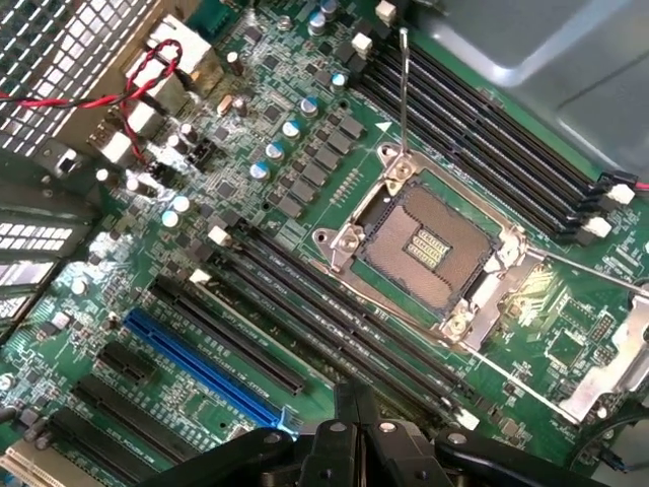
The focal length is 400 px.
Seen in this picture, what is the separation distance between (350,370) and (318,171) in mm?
102

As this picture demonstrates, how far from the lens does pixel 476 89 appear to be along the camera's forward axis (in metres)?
0.205

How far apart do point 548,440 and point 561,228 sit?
0.112 m

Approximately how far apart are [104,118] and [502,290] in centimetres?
20.9

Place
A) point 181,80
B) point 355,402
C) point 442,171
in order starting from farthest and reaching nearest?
point 442,171, point 181,80, point 355,402

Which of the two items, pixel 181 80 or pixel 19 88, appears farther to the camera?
pixel 181 80

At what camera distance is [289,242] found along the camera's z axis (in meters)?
0.205

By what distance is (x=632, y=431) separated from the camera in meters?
0.208

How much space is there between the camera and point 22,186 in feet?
0.533

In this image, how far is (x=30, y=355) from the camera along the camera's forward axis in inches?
7.80

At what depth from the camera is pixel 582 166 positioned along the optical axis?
0.689 feet

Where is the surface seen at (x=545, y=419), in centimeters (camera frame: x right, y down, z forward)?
(11.7, 9.1, 20.8)

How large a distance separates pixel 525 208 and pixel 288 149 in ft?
0.417

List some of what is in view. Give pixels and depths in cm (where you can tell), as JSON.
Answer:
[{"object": "perforated metal panel", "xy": [70, 50], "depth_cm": 14.6}, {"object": "motherboard", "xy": [303, 202], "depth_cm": 20.5}, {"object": "CPU socket", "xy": [430, 250], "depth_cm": 20.8}, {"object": "red-and-black twisted wire", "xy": [132, 86]}, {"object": "thin steel lever", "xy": [405, 90]}]

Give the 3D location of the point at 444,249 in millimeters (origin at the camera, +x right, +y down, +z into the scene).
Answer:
(63, 1, 208)

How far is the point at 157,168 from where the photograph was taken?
0.185m

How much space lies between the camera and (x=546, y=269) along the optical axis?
21.0 cm

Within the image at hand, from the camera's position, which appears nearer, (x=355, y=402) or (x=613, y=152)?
(x=355, y=402)
